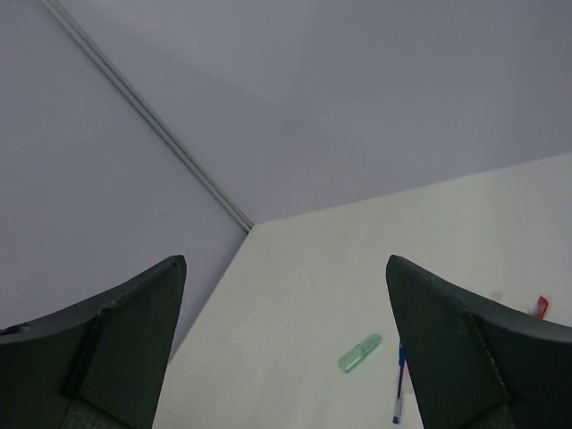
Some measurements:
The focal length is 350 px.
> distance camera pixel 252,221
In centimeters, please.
119.9 cm
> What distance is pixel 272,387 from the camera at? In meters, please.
0.656 m
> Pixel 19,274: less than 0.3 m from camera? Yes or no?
No
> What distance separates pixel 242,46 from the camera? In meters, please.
0.747 m
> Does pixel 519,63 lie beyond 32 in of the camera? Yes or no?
No
